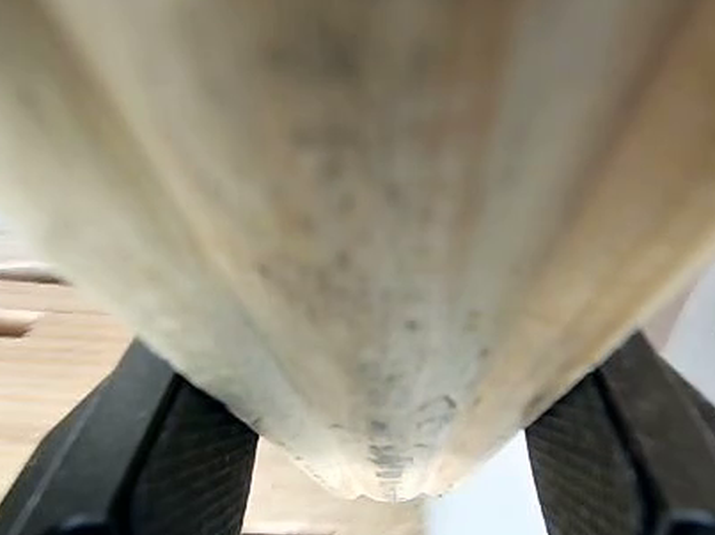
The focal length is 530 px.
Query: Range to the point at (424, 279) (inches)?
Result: 1.9
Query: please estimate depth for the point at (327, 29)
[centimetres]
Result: 3.3
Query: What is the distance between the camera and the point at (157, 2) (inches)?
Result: 1.3
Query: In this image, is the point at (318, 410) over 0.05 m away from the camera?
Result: yes
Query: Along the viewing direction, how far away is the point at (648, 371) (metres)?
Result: 0.064
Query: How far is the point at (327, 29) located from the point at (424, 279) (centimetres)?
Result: 2.4
